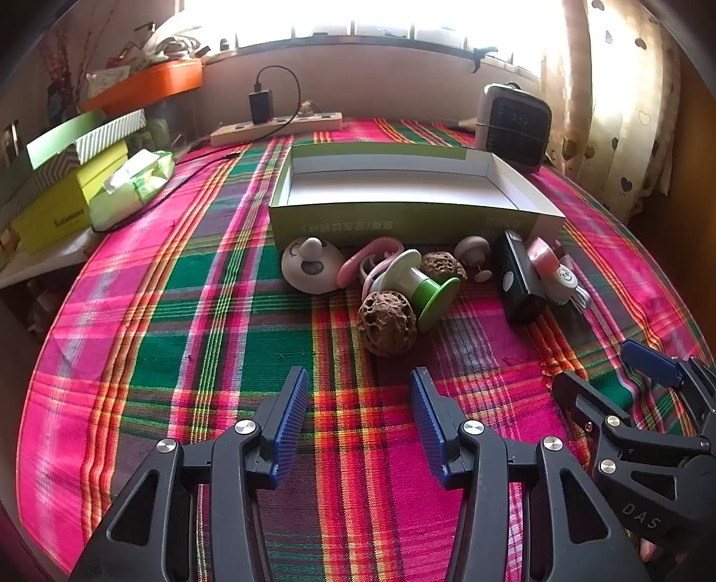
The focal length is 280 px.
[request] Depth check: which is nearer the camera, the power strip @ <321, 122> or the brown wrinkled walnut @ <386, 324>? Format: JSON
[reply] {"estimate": "brown wrinkled walnut"}
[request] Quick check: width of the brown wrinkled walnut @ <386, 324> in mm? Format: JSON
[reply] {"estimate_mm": 28}
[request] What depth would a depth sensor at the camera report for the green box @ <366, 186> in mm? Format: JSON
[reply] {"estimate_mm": 255}
